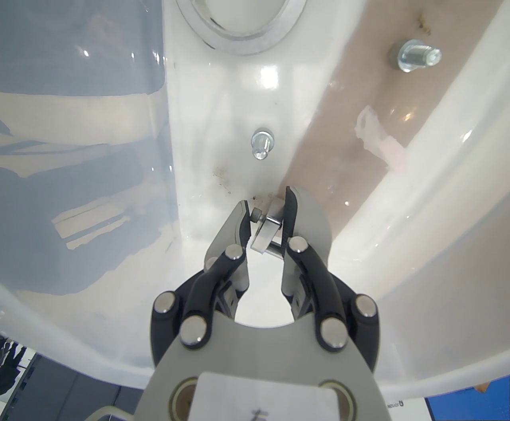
(1) How far is the larger bolt at column 414, row 56 from where the picture was taken, in m?
Solution: 0.075
(2) width of the shorter bolt at column 261, row 144, in m?
Solution: 0.013
(3) How far from the shorter bolt at column 261, row 144 is the larger bolt at column 414, row 56, in m?
Solution: 0.078
(4) What is the distance between the camera and the shorter bolt at column 261, row 144, in m?
Solution: 0.110
